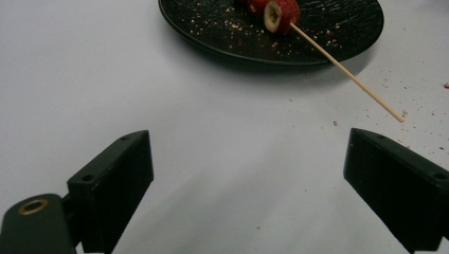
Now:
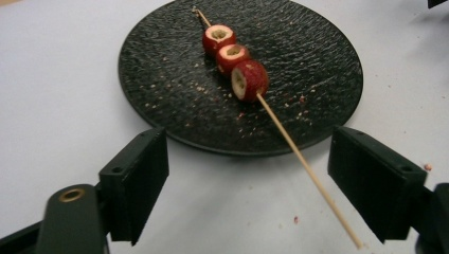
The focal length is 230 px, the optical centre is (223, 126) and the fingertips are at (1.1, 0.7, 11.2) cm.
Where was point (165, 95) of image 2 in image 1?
[205, 28]
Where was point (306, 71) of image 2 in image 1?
[329, 14]
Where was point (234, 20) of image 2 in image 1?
out of view
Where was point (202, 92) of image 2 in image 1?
[237, 29]
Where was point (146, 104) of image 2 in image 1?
[191, 30]
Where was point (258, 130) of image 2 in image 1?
[294, 52]
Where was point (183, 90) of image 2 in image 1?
[220, 27]
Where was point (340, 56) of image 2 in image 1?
[359, 1]
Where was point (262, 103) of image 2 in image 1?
[295, 31]
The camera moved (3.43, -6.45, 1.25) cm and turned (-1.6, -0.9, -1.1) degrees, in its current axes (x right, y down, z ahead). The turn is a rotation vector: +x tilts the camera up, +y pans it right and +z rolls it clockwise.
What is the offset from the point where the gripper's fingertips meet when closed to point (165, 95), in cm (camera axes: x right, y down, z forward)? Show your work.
Same point in image 1: (205, 28)
Lens distortion: small
Without the rotation = (205, 28) rotated by (1.6, 0.9, 1.1) degrees = (210, 20)
Disparity in y = 20 - 95 = -75 px
Pixels from centre = 20 - 126 = -106 px
Depth = (focal length * move down - pixels from centre * move ahead) / disparity = (230 * (-6.45) - (-106) * 1.25) / (-75) = (-1483.5 - (-132.5)) / (-75) = -1351 / (-75) = 18.0 cm
Right of the camera = (x - centre x) * depth / focal length = (165 - 223) * 18.0 / 230 = -4.5 cm
Down from the camera = (y - centre y) * depth / focal length = (95 - 126) * 18.0 / 230 = -2.4 cm
Offset = (right, down, depth) - fingertips = (-4.5, -2.4, 18.0) - (1.1, 0.7, 11.2) = (-5.6, -3.1, 6.8) cm
Is that point where the fingertips would close? no
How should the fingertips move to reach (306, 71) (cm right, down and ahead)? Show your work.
Same point in image 1: (329, 14)
Lens distortion: small
Without the rotation = (329, 14) rotated by (1.6, 0.9, 1.1) degrees = (337, 7)
Disparity in y = 7 - 71 = -64 px
Pixels from centre = 7 - 126 = -119 px
Depth = (focal length * move down - pixels from centre * move ahead) / disparity = (230 * (-6.45) - (-119) * 1.25) / (-64) = (-1483.5 - (-148.75)) / (-64) = -1334.75 / (-64) = 20.9 cm
Right of the camera = (x - centre x) * depth / focal length = (306 - 223) * 20.9 / 230 = 7.5 cm
Down from the camera = (y - centre y) * depth / focal length = (71 - 126) * 20.9 / 230 = -5.0 cm
Offset = (right, down, depth) - fingertips = (7.5, -5.0, 20.9) - (1.1, 0.7, 11.2) = (6.4, -5.7, 9.7) cm
Is that point where the fingertips would close? no
